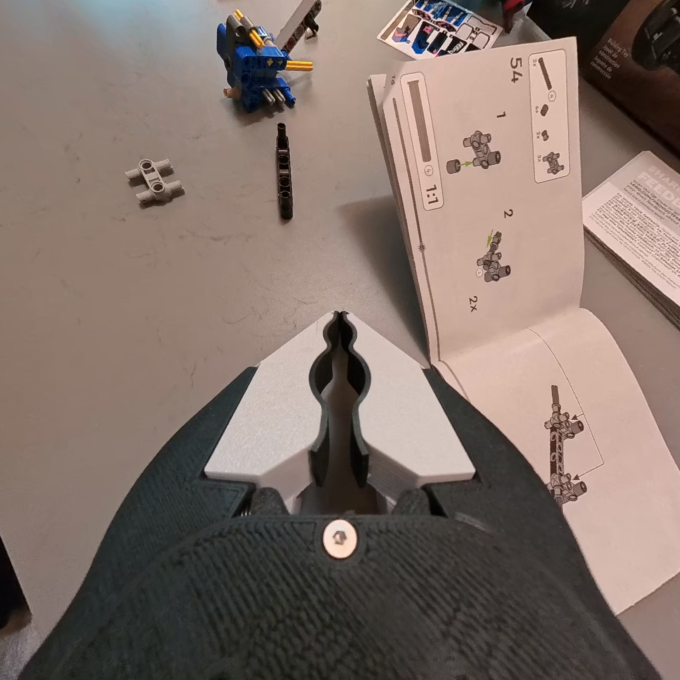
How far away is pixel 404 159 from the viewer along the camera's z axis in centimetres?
12.8

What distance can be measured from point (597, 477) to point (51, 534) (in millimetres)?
251

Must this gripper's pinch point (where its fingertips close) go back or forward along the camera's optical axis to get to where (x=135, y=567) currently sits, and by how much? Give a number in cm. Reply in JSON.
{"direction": "back", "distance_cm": 10.3}

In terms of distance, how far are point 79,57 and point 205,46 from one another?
7.8 cm

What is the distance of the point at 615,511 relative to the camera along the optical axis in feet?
0.47

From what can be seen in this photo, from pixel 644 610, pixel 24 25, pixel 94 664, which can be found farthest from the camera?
pixel 24 25

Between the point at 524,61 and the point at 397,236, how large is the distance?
9.3 cm

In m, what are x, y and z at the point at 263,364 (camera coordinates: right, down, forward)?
(-0.026, 0.008, 0.096)

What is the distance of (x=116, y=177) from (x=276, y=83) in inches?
4.46

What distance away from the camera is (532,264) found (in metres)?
0.16

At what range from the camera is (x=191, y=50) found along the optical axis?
0.637 feet

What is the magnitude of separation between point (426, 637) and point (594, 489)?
15.9 cm

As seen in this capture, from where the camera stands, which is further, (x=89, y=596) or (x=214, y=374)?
(x=214, y=374)

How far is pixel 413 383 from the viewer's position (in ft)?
0.29

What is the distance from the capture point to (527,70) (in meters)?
0.13

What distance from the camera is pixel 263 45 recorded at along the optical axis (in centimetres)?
15.6

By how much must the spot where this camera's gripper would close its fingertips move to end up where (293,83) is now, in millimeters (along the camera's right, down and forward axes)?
(-32, -163, 45)

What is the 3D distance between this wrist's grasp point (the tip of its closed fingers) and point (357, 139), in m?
0.13

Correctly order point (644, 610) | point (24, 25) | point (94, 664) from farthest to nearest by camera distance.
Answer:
1. point (24, 25)
2. point (644, 610)
3. point (94, 664)

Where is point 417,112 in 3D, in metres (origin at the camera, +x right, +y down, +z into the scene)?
(0.034, -0.099, 0.124)

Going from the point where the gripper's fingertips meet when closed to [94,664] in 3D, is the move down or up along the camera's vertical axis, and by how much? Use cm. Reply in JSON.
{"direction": "down", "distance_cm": 5.7}

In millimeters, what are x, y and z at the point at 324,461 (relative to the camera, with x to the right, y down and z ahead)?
(-4, 33, 78)

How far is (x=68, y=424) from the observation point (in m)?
0.13

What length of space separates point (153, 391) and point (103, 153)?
0.14 m

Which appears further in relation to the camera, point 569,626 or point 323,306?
point 323,306

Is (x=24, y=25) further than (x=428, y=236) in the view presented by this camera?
Yes

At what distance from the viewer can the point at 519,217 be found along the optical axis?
0.487 feet
